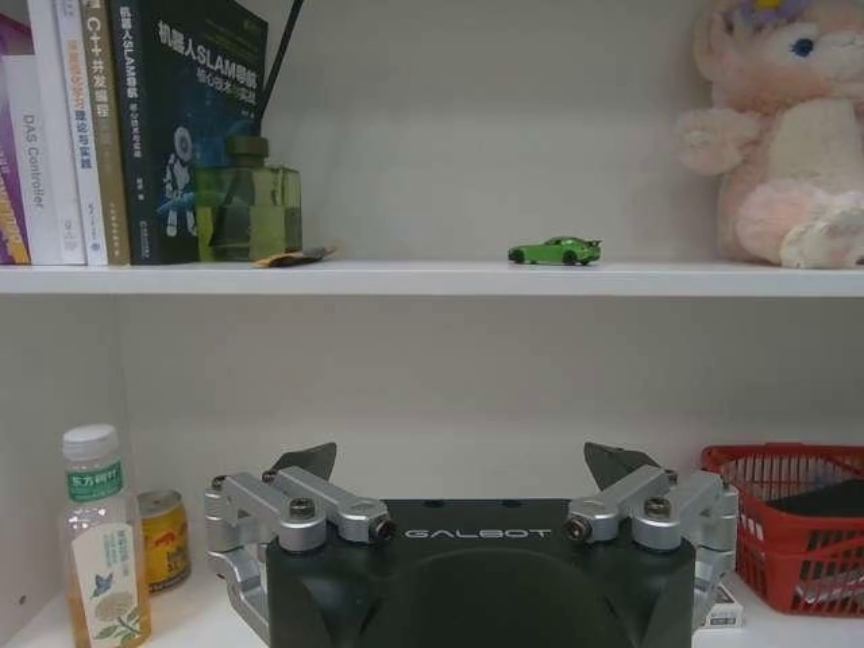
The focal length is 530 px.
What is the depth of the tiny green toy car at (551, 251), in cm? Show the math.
Actual span ~ 8.1 cm
Edge pixels: (508, 251), (601, 251)
Span in the image = 601 - 508 = 93 px
Depth = focal length * actual span / span in the image = 530 * 8.1 / 93 = 46.2 cm
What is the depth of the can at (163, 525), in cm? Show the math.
Actual span ~ 10.0 cm
Edge pixels: (160, 491), (170, 586)
Span in the image = sqrt((170 - 160)**2 + (586 - 491)**2) = 96 px
Depth = focal length * actual span / span in the image = 530 * 10.0 / 96 = 55.2 cm
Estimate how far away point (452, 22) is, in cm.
58.1
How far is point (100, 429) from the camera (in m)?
0.461
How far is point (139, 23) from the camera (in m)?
0.414
